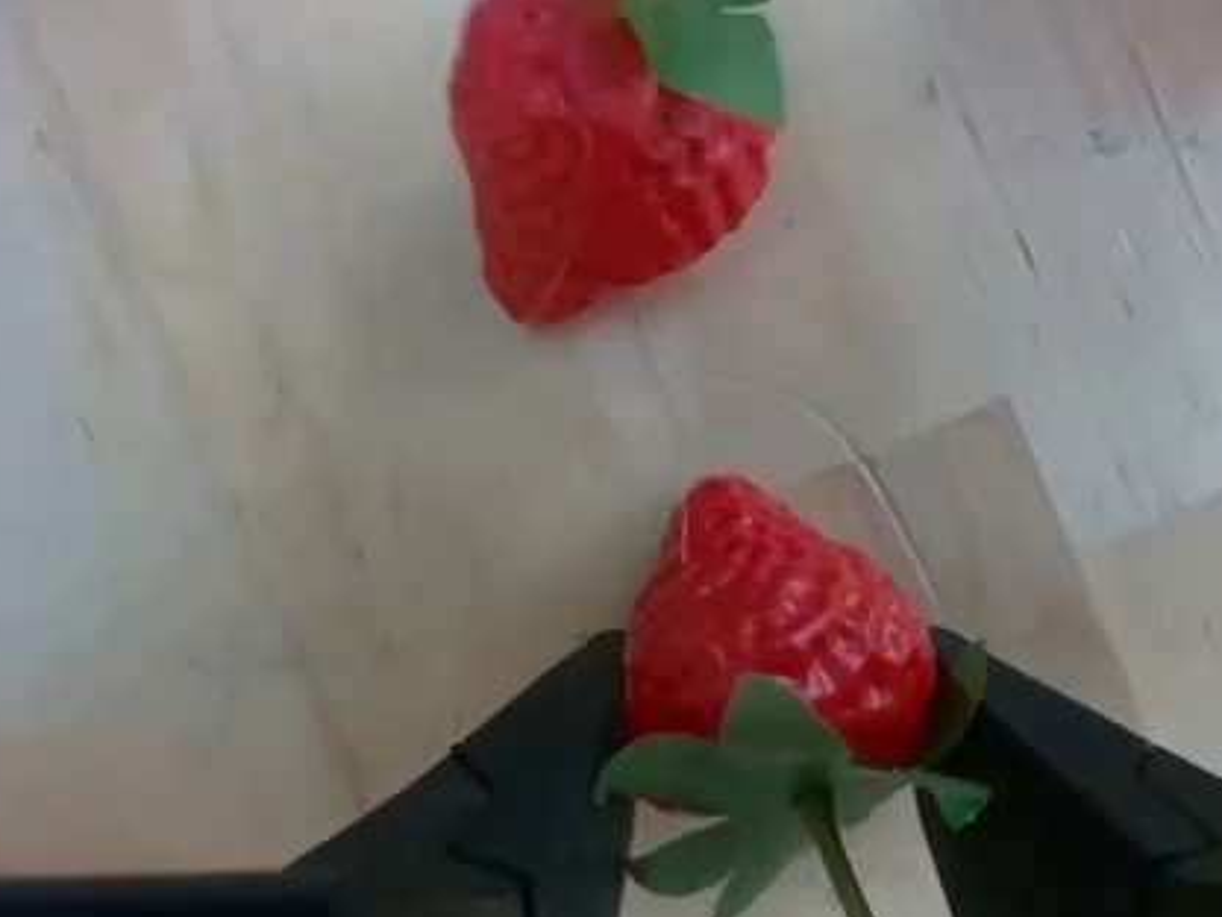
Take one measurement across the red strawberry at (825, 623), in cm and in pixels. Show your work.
True size ≈ 2.7 cm
Edges: (640, 601), (925, 636)
Size in the image = sqrt((925 - 640)^2 + (636 - 601)^2) = 287 px
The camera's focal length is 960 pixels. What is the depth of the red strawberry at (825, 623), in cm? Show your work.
Distance = focal length * true size / size in the image = 960 * 2.7 / 287 = 9.0 cm
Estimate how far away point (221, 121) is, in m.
0.11
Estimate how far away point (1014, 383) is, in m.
0.11
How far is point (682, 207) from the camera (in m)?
0.09
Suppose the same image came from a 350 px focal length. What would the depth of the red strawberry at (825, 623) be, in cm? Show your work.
Distance = focal length * true size / size in the image = 350 * 2.7 / 287 = 3.3 cm
